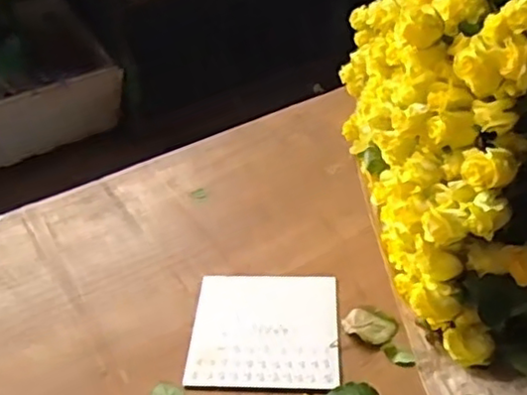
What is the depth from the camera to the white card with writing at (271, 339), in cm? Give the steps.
Opposite edges: (191, 333), (339, 333)
Real span across the line of sight ≈ 16.3 cm
Apparent span = 339 − 191 = 148 px
Focal length ≈ 650 px
Depth = focal length × real span ÷ apparent span = 650 × 16.3 ÷ 148 = 71.6 cm
